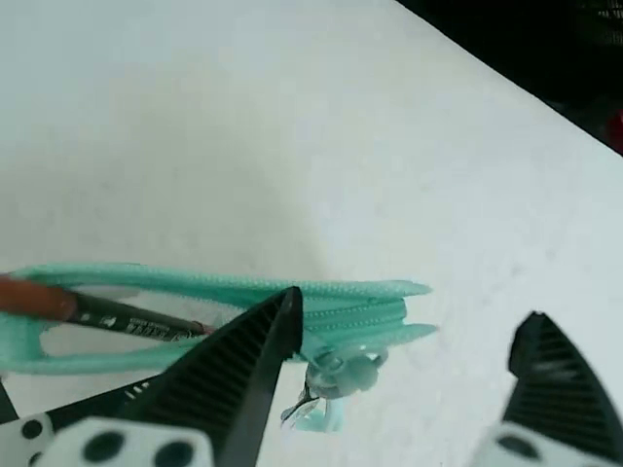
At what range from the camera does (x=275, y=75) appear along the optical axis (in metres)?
0.36

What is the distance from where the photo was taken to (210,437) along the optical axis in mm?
82

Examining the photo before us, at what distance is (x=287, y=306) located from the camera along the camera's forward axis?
0.13 meters

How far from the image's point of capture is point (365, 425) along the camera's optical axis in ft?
1.07

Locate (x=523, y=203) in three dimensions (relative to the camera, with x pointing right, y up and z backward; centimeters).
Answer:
(17.0, 2.5, -37.2)

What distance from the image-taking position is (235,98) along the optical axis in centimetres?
35.4

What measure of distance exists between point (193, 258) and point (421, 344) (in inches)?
7.34

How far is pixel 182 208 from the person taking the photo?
1.095 feet

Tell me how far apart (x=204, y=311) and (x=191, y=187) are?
9.6 cm

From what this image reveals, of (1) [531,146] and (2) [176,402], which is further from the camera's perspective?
(1) [531,146]

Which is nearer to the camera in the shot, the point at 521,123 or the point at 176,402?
the point at 176,402

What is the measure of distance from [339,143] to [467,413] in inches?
9.24

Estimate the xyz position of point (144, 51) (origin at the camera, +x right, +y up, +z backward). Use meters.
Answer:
(-0.141, 0.146, -0.352)

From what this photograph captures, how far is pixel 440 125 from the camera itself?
37.5 cm

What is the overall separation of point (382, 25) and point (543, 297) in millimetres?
267

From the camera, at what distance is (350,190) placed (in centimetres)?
35.5

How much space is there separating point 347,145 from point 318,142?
0.92 inches

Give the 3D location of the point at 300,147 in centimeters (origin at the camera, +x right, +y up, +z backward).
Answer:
(-1.7, 7.0, -35.5)

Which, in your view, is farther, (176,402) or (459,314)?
(459,314)

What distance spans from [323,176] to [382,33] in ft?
0.46

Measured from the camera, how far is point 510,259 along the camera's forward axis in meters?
0.36
